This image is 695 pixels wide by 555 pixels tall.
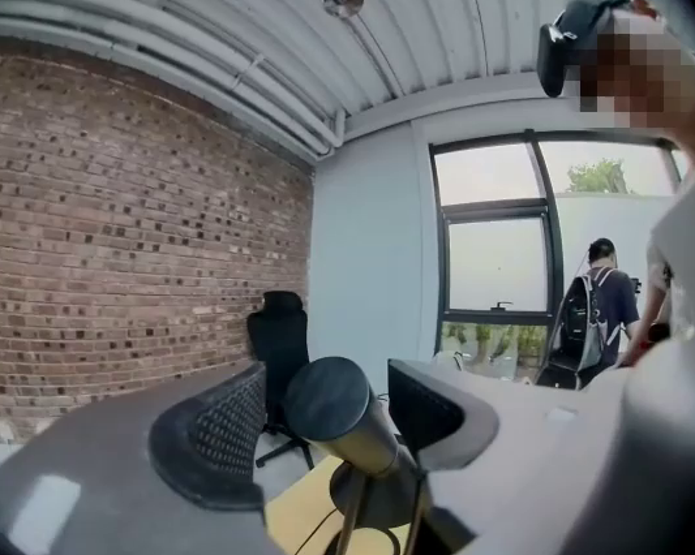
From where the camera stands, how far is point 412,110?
1299 millimetres

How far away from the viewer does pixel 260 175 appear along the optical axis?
52.82 inches

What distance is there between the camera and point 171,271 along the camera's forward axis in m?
0.846

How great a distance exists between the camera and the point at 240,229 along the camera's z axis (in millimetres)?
1235

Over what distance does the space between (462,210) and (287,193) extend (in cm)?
149.8

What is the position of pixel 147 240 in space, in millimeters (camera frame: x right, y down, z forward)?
(-1042, -186, 721)

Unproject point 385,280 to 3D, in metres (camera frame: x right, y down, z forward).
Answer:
(0.301, 0.027, 1.567)

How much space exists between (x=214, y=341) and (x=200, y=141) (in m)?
1.337

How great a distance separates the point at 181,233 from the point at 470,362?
2266 millimetres

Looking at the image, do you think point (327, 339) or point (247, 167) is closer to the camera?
point (247, 167)

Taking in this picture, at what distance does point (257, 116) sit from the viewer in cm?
109.7

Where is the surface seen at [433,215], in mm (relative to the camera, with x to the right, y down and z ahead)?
(659, -461, 1410)

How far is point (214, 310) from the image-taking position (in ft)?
3.563

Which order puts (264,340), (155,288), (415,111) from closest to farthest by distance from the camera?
(155,288) < (264,340) < (415,111)

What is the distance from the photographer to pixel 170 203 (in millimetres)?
806

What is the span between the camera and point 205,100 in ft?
2.798

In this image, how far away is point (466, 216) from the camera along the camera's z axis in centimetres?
146.8

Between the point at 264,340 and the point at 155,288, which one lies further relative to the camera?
the point at 264,340

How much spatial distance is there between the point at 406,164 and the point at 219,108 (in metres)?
1.540

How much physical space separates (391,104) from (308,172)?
40.70 inches

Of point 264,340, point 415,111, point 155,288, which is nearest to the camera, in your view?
point 155,288

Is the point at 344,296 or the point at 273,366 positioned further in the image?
the point at 344,296

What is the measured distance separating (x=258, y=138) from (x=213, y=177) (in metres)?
0.585
